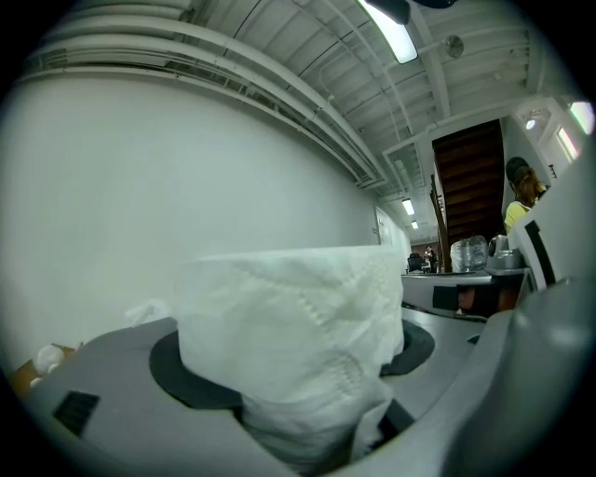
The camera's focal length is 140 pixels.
Q: What's the range from the camera to the point at (343, 137)? [feet]
A: ~4.3 feet
Q: Guess how far the point at (209, 221) is from the lens. [feet]
A: ~2.3 feet
Q: Work out how far the point at (271, 172) is from the camera's viewpoint. [feet]
A: ~3.4 feet
Q: Would you say the point at (368, 208) is behind the point at (304, 177), depth-wise, from the camera's view? Yes or no?
A: yes
Q: What depth would a depth sensor at the camera report for the point at (343, 209)? [feet]
A: ~5.9 feet
Q: camera to the point at (282, 227) distance pls
[feet]
A: ~3.5 feet
Q: How far is the point at (304, 177) to the point at (368, 208)? [feet]
A: ~5.9 feet
